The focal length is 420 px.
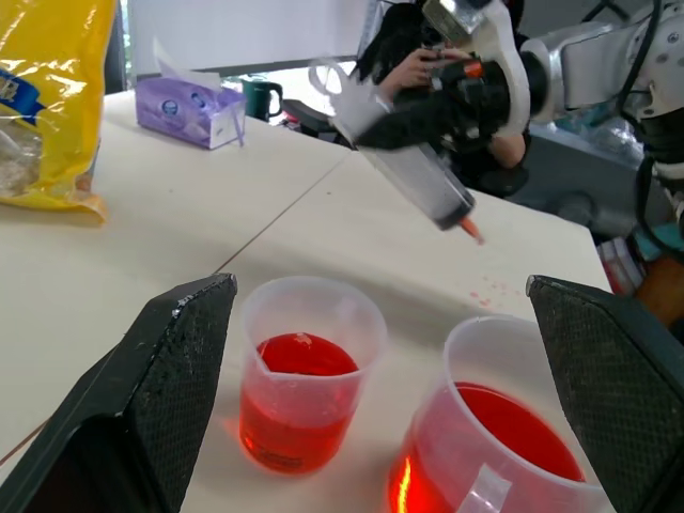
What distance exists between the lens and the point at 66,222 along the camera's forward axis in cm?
37.8

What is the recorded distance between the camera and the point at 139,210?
42.0cm

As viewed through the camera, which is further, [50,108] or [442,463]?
[50,108]

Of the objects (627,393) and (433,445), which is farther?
(433,445)

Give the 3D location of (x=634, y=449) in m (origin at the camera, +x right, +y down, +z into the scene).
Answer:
(0.046, 0.030, 0.065)

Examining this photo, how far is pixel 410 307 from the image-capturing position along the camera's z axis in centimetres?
38.6

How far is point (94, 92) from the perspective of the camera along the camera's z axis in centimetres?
37.7

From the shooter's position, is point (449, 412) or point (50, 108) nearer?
point (449, 412)

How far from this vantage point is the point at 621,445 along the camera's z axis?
6.8 centimetres

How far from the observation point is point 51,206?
0.37 metres

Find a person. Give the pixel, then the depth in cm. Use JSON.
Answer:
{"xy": [422, 63], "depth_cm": 92.0}

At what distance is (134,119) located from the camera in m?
0.61

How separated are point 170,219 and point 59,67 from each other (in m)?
0.16

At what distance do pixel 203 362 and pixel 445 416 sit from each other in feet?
0.41

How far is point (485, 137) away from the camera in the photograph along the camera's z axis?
298 mm

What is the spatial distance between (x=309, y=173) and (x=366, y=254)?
7.88 inches

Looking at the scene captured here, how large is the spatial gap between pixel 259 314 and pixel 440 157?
187 millimetres

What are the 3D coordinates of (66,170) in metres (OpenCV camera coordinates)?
(-0.249, -0.081, 0.380)
